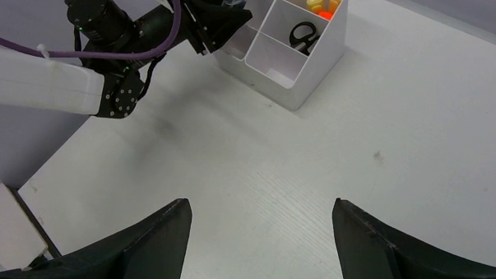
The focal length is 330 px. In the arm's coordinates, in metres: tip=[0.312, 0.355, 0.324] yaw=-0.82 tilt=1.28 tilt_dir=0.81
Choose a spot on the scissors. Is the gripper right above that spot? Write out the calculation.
Scissors: at (303, 43)
Where the gripper would land: (314, 270)
Offset right in the picture ~ 0.011 m, after correcting for the viewing angle (in raw pixels, the point is left of the landing spot)
Offset up in the picture ~ 0.324 m
Picture right, in the arm's axes = (cos(yaw), sin(yaw)) = (cos(-0.82), sin(-0.82)) = (0.682, -0.731)
Picture up, in the arm's axes = (-sin(yaw), cos(yaw)) = (0.731, 0.682)
Move = offset right * picture right + offset up * picture up = 0.011 * (0.682, -0.731) + 0.324 * (0.731, 0.682) = (0.244, 0.213) m
New position = tip + move = (0.312, 0.355) + (0.244, 0.213) = (0.556, 0.568) m
Distance to move = sqrt(0.244**2 + 0.213**2) = 0.324 m
Lined up (within 0.02 m)? 0.324 >= 0.02, so no
